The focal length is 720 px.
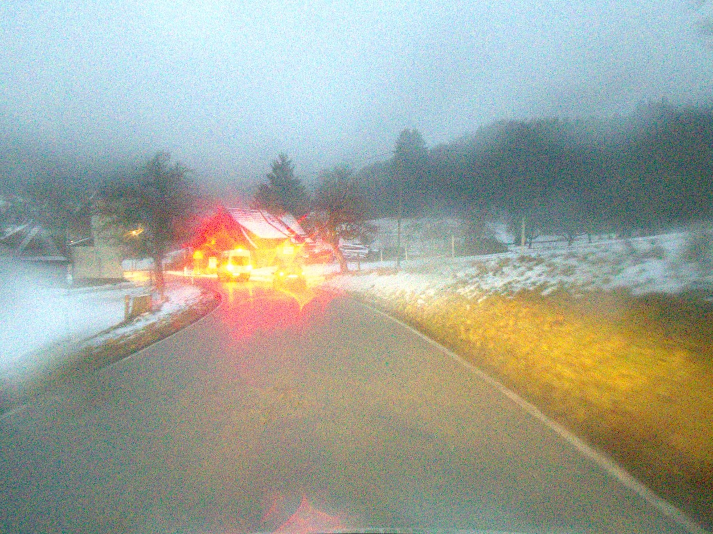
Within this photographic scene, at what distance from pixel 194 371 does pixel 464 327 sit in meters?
5.38

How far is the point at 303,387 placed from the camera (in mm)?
8702

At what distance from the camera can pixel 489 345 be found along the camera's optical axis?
1157 centimetres

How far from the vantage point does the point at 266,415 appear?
7358 mm

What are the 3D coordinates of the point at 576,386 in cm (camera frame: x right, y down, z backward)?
(239, 123, -780)

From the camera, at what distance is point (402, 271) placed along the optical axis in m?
31.9

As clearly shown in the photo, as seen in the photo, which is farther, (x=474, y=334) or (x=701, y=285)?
(x=474, y=334)

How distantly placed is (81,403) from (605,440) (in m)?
5.60

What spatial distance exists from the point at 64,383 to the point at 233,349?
11.1 feet

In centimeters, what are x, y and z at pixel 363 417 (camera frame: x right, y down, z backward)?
(7, 143, -715)

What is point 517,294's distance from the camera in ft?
43.6

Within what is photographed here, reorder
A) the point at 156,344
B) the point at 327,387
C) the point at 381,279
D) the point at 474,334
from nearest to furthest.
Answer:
the point at 327,387 → the point at 474,334 → the point at 156,344 → the point at 381,279

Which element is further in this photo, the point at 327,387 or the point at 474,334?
the point at 474,334

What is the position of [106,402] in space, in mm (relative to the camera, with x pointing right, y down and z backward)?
(-2853, 1470, -8245)

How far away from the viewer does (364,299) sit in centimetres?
2919

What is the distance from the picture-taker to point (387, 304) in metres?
24.2

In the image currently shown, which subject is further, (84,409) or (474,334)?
(474,334)

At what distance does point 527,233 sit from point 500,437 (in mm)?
13081

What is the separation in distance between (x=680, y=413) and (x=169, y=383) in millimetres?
6076

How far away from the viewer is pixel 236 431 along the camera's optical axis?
6.72m

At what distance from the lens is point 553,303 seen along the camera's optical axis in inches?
430

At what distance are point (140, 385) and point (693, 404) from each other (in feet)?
21.1

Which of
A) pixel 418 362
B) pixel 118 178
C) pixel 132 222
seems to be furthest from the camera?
pixel 132 222
